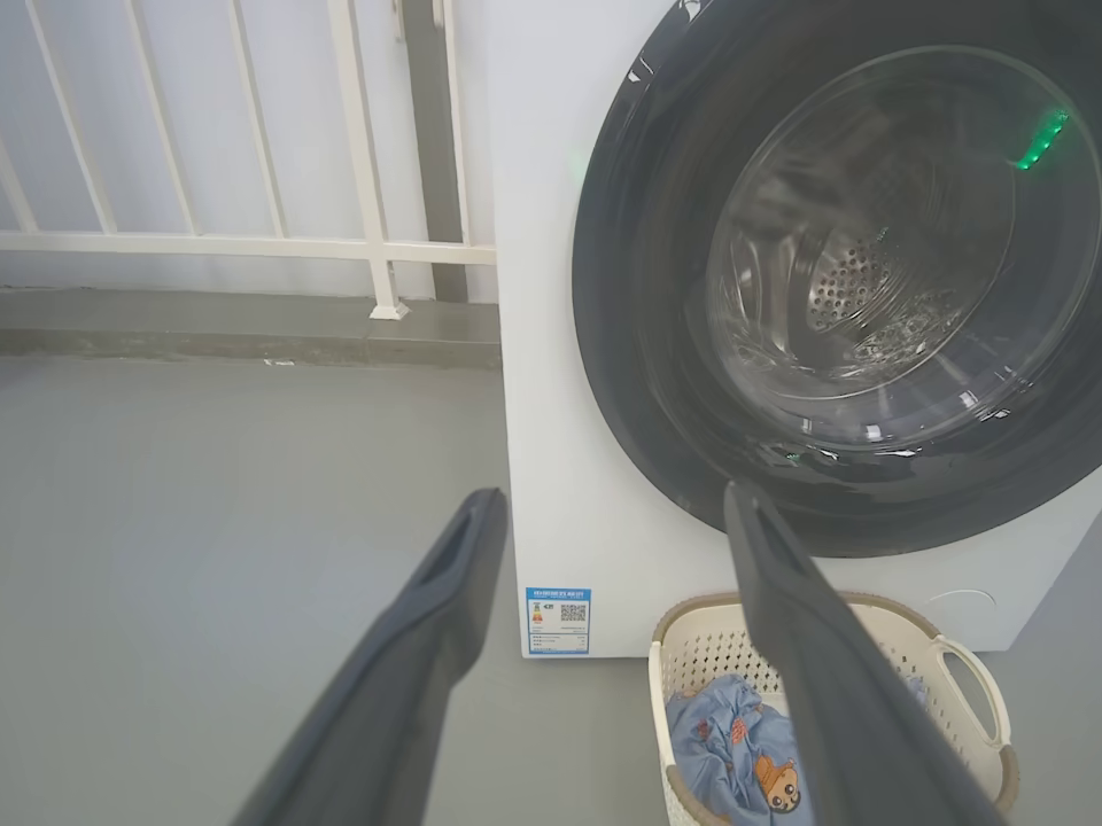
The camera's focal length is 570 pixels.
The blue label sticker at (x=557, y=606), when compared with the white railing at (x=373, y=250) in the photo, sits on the right.
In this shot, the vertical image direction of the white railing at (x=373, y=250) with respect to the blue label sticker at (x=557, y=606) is up.
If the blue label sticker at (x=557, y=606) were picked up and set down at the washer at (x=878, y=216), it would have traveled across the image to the right.
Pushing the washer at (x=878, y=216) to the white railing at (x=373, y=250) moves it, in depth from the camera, farther
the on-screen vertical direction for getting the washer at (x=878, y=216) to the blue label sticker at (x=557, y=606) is down
